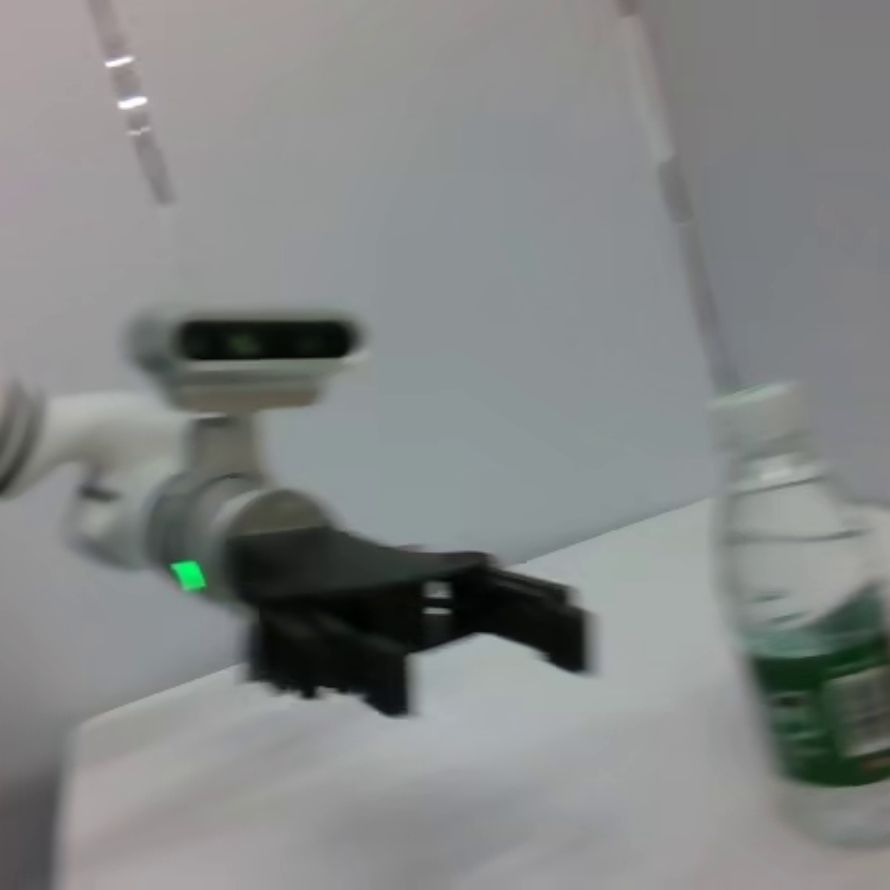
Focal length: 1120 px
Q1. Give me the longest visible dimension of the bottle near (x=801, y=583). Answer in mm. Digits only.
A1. 178

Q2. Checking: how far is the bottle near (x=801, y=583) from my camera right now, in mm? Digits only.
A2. 413

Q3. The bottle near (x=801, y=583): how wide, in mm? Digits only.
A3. 55

